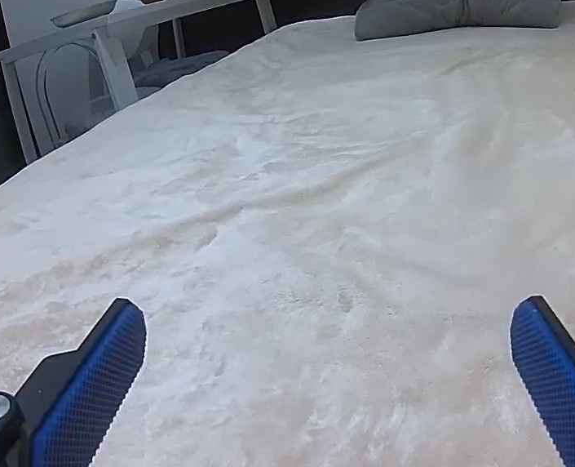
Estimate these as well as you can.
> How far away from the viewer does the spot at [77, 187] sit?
Roughly 26.6in from the viewpoint.
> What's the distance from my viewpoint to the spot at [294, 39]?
That's 58.9in.
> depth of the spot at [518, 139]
That's 20.0in.
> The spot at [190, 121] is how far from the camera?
I'd say 34.3in.
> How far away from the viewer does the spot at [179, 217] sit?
It's about 20.0in away.
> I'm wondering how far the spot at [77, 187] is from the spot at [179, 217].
Straight line: 10.2in.
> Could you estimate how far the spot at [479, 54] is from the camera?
Depth: 35.7in.
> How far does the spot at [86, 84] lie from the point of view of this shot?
The camera is 68.7in from the spot at [86, 84].
